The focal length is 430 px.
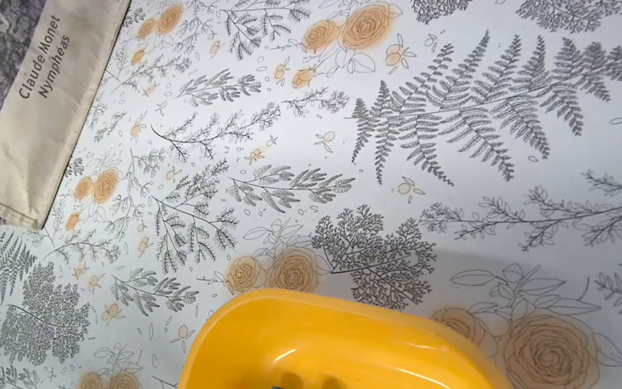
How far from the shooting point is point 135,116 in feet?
1.526

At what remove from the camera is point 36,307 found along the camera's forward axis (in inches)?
15.85

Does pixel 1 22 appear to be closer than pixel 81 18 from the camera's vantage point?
Yes

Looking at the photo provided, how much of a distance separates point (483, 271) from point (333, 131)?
0.142 meters

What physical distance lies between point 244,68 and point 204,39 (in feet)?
0.280

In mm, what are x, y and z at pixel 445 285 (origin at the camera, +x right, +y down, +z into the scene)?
(74, 49, 257)

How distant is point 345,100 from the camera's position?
13.67 inches

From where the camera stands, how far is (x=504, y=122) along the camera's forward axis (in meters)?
0.288

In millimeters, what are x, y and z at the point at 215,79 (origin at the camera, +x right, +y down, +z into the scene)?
(-97, -104, 429)

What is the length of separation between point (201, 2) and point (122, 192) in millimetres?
221

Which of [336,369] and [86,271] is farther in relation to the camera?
[86,271]

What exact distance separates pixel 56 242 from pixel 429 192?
387 mm

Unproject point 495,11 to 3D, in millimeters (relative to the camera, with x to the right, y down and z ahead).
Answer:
(115, -108, 327)

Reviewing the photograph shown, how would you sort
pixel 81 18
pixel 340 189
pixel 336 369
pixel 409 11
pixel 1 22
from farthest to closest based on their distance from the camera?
pixel 81 18
pixel 1 22
pixel 409 11
pixel 340 189
pixel 336 369

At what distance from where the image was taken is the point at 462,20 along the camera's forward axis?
33.5cm

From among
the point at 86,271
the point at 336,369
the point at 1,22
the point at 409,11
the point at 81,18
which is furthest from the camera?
the point at 81,18

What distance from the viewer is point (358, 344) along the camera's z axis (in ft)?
0.800

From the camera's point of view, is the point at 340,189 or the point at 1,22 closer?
the point at 340,189

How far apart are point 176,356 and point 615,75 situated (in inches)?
12.36

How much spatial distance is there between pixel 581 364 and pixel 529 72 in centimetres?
16.0

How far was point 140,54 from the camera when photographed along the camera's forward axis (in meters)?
0.513

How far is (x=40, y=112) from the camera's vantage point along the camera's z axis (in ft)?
1.552

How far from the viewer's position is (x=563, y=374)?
0.716ft
